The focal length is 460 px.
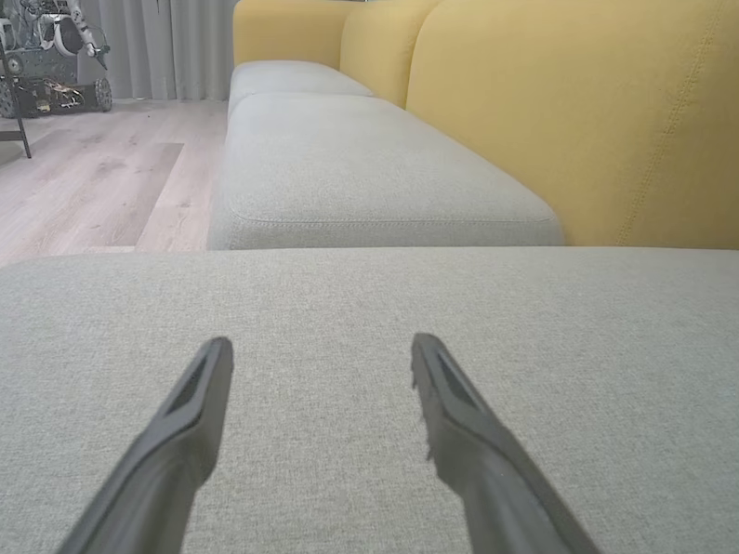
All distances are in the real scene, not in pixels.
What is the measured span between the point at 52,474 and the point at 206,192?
5.198ft

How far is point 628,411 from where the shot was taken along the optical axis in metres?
0.29

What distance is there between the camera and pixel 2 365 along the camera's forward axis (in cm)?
27.6

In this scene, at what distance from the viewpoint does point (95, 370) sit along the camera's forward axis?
278mm

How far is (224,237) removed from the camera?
0.66 m

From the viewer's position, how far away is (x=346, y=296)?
0.39 meters

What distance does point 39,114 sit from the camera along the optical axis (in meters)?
2.63

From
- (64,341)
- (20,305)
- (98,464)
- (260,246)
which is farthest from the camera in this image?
(260,246)

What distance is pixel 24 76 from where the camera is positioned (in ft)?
8.47

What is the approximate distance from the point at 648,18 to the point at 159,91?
11.605ft

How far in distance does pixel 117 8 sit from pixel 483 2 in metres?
3.06

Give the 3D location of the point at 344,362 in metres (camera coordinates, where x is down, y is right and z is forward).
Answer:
(0.058, -0.017, 0.307)

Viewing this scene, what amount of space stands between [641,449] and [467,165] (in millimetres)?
694

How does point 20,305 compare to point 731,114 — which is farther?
point 731,114

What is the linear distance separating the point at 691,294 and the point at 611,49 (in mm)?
484

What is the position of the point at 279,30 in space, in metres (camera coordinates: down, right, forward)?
(-1.439, -0.529, 2.687)

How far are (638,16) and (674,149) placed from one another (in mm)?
216

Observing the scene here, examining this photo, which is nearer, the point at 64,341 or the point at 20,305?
the point at 64,341

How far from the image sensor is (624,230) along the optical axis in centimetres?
74.6

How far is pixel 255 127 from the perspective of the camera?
1047 mm

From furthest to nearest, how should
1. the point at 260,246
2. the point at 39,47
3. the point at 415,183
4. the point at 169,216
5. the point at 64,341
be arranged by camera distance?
the point at 39,47
the point at 169,216
the point at 415,183
the point at 260,246
the point at 64,341

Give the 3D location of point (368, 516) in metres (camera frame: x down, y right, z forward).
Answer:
(0.117, 0.000, 0.214)

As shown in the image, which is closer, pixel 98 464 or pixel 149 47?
pixel 98 464
